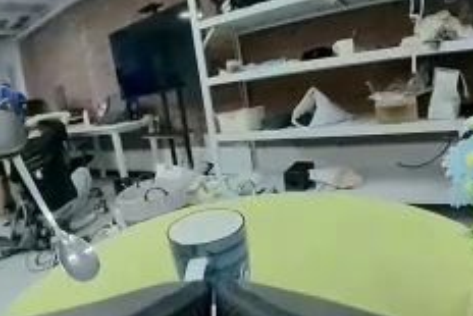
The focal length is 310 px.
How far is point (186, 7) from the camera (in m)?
2.84
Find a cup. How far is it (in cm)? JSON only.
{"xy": [208, 247], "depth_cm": 28.8}
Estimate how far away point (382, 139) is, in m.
2.36
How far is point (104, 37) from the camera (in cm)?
423.5
